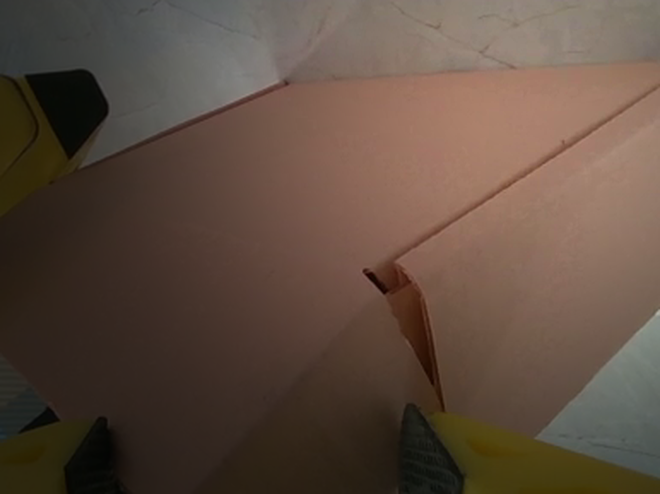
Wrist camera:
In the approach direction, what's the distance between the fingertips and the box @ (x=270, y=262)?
Roughly 2.9 cm.
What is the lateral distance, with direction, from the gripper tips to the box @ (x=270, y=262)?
Right by 0.3 cm.
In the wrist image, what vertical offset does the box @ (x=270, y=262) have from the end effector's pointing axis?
Up by 1.2 cm.
